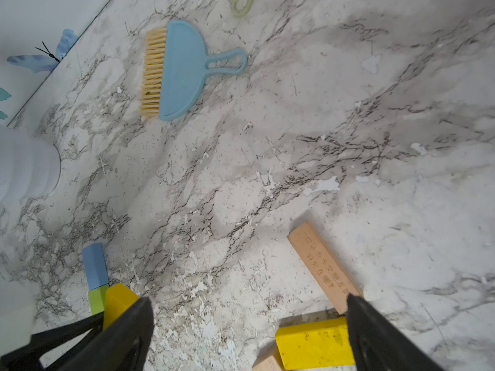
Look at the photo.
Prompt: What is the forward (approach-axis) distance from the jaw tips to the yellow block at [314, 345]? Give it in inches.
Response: About 2.1 in.

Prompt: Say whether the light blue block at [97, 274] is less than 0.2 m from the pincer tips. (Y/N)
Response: N

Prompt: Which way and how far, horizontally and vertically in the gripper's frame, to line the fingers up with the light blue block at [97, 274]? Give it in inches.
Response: Go 8.7 in left and 6.4 in down.

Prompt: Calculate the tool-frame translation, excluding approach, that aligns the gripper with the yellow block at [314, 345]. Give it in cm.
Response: The gripper should go 6.2 cm right and 11.7 cm down.

